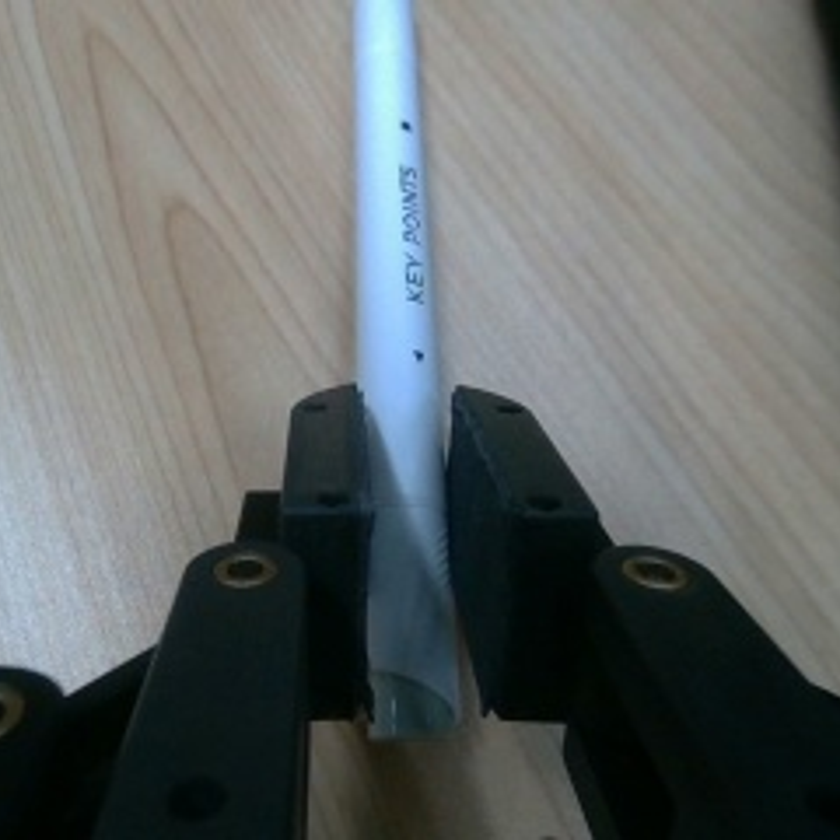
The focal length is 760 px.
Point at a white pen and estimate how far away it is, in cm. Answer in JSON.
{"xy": [407, 614], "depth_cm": 9.0}
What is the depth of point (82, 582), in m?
0.110
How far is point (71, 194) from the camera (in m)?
0.140
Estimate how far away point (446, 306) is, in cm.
13.3
